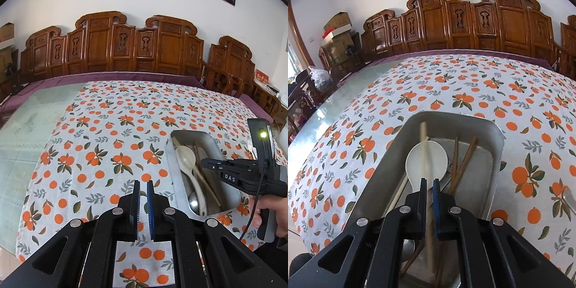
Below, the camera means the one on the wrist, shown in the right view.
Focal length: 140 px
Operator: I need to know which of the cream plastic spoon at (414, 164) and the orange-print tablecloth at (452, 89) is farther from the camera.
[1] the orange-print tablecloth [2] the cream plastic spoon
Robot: 1
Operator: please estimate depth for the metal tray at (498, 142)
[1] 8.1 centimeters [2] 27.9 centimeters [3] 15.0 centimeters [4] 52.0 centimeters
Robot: 3
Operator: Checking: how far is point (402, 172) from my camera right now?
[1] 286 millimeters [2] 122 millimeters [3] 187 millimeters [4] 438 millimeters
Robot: 3
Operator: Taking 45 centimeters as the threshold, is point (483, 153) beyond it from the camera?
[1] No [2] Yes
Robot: 1
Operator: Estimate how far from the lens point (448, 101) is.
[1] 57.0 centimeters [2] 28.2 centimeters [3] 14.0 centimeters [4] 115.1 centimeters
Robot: 2
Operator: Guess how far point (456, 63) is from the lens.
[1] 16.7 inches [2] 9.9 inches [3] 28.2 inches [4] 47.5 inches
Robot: 1
